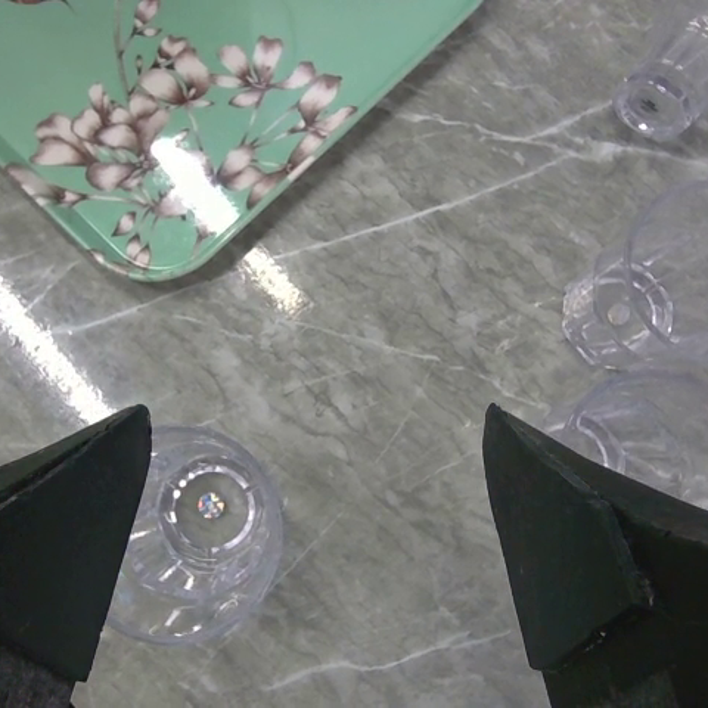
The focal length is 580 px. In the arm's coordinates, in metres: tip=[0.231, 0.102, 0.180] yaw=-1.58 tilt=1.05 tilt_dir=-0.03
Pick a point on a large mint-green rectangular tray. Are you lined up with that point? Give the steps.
Large mint-green rectangular tray: pixel (151, 118)
Going straight down, the gripper lands at: (319, 440)
Error right in the image ≈ -0.101 m
Error up in the image ≈ 0.187 m
Image right, in the arm's axes = (cos(yaw), sin(yaw)) = (cos(-1.58), sin(-1.58)) = (-0.009, -1.000)
Image up, in the arm's axes = (-sin(yaw), cos(yaw)) = (1.000, -0.009)
Move = error right × image right + error up × image up = -0.101 × (-0.009, -1.000) + 0.187 × (1.000, -0.009) = (0.188, 0.099) m
Goal = tip + move = (0.231, 0.102) + (0.188, 0.099) = (0.419, 0.201) m
Length of the move = √(0.188² + 0.099²) = 0.212 m
Lined up (within 0.02 m)? 0.212 ≥ 0.02, so no
